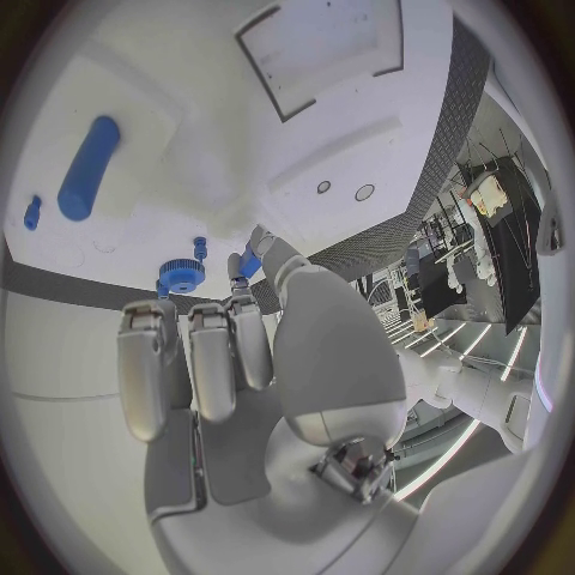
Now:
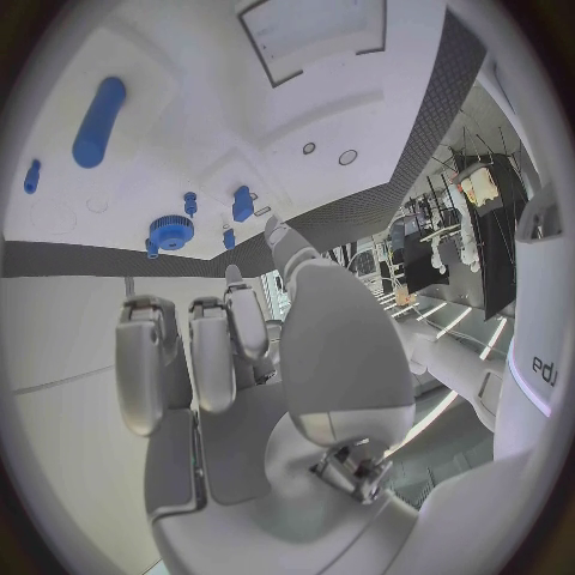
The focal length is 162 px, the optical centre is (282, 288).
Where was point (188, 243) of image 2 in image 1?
[200, 286]
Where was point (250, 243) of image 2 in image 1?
[265, 284]
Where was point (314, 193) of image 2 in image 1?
[329, 232]
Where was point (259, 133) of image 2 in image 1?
[269, 174]
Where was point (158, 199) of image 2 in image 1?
[167, 243]
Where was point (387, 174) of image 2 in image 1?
[404, 204]
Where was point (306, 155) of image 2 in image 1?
[320, 194]
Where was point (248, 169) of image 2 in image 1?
[260, 212]
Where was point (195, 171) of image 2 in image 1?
[204, 216]
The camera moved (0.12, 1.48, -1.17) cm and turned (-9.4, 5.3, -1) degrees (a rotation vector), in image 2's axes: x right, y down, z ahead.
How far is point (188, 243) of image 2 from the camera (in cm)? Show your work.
Match in image 1: (200, 286)
Lens distortion: too large to triangulate
Depth by eye ≈ 25.5 cm
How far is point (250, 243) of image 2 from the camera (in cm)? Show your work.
Match in image 1: (265, 284)
Lens distortion: too large to triangulate
Depth by eye ≈ 34.7 cm
